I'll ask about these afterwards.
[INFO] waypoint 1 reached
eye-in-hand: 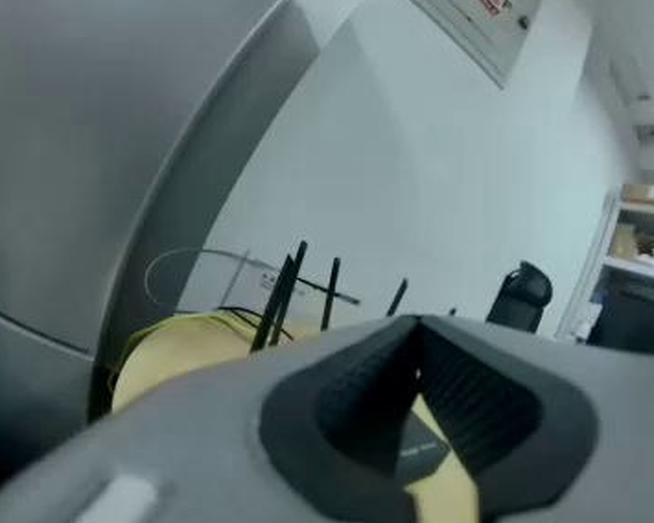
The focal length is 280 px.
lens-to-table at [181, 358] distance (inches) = 14.5
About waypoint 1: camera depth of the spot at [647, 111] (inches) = 34.9
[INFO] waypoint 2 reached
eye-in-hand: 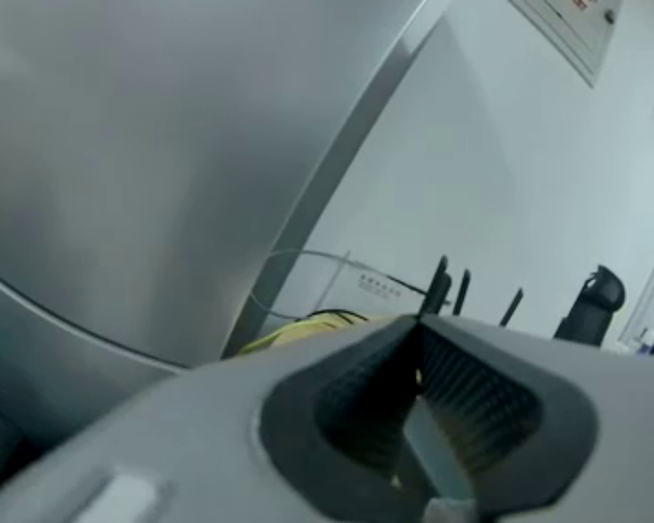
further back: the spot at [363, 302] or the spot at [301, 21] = spot at [363, 302]
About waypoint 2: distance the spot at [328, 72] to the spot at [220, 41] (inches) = 3.8
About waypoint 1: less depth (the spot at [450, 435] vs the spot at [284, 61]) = spot at [450, 435]
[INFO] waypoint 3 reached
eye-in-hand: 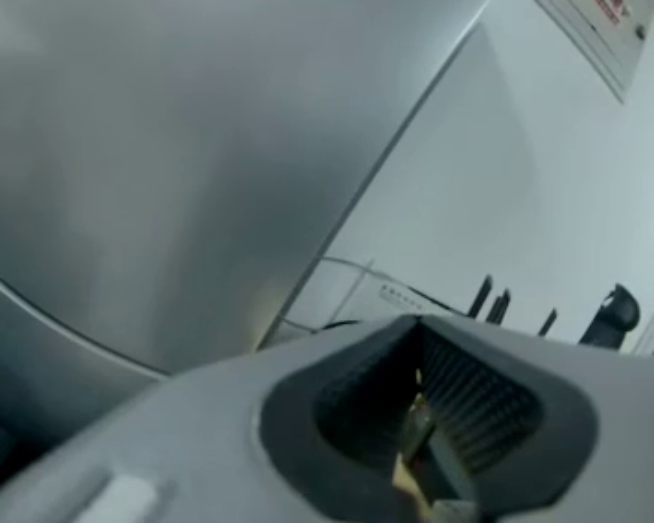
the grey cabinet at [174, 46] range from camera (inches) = 6.3
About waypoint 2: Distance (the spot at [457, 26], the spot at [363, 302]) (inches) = 25.4
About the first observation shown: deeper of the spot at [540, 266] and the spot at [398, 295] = spot at [540, 266]
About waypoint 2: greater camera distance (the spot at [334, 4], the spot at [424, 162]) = spot at [424, 162]
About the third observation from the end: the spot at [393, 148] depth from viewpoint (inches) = 23.1
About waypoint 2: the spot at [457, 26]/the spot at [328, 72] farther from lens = spot at [457, 26]
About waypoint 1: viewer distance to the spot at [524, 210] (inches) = 29.1
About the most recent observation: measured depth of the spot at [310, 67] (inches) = 7.1
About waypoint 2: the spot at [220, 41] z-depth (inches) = 7.0
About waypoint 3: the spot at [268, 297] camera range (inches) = 10.5
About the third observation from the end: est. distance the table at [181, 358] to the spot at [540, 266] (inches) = 51.4
